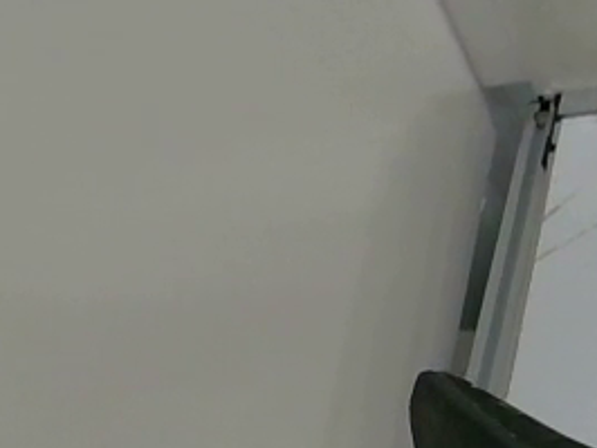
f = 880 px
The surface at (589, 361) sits 60cm from the camera.
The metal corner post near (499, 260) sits 72cm from the camera.
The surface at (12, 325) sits 33cm from the camera.
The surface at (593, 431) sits 57cm from the camera.
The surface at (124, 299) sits 38cm from the camera.
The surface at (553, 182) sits 71cm from the camera.
